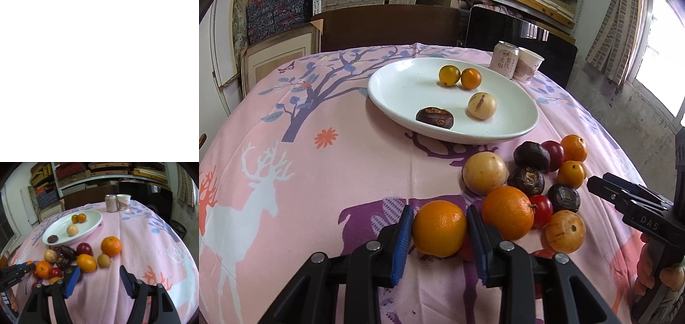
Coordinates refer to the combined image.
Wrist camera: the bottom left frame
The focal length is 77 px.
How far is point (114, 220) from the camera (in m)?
0.298
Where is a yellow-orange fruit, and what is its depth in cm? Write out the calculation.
Position in the image: (86, 263)
Edge pixels: (80, 254), (92, 271)
Size in the image = sqrt((92 - 80)^2 + (271 - 254)^2) = 21 px
True size: about 4.0 cm
Depth = focal length * true size / size in the image = 77 * 4.0 / 21 = 14.7 cm
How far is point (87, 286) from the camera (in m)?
0.133
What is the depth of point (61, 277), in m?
0.148
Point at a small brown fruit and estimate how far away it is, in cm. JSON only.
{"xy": [103, 261], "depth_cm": 14.7}
